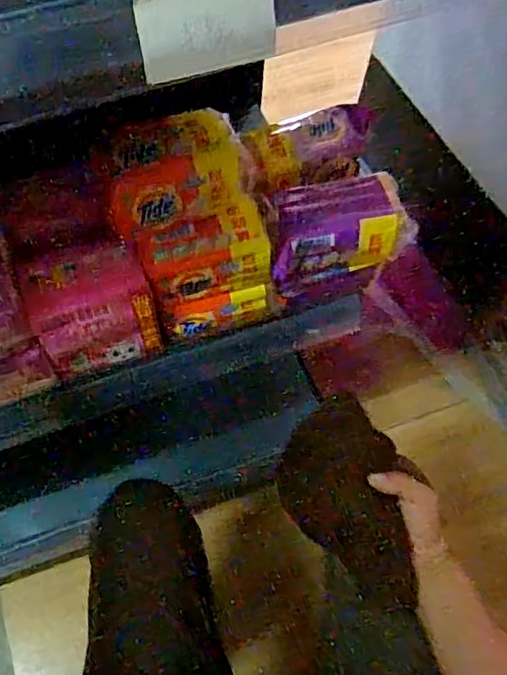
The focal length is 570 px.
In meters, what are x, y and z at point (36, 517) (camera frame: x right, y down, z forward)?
(-0.214, 0.178, 0.536)

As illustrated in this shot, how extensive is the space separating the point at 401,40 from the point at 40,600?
1.111 meters

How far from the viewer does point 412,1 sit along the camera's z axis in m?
0.963

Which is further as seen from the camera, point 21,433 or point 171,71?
point 21,433

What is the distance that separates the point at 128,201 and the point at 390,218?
228 mm

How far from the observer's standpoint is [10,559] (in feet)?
1.679

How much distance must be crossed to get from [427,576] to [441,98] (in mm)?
792

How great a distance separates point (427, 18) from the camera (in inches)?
37.40

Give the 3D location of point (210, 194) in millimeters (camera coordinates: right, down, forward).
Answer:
(-38, -120, 477)

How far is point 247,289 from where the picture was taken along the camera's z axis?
54.0cm

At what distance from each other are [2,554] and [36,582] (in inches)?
16.55

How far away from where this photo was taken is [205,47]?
11.50 inches

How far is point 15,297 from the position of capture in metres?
0.487

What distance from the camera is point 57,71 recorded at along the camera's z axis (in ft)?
0.928

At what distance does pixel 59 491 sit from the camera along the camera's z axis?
1.820 feet

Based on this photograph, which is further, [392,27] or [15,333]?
[392,27]

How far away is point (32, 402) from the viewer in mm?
534

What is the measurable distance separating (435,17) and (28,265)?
2.602 feet

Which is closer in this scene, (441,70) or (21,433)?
(21,433)

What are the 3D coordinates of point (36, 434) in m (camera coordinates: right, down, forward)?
(-0.215, 0.095, 0.538)

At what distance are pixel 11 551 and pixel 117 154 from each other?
37.8cm

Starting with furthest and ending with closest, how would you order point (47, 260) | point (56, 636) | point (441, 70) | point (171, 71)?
point (441, 70)
point (56, 636)
point (47, 260)
point (171, 71)

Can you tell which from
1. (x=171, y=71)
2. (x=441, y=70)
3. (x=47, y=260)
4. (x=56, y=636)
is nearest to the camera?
(x=171, y=71)
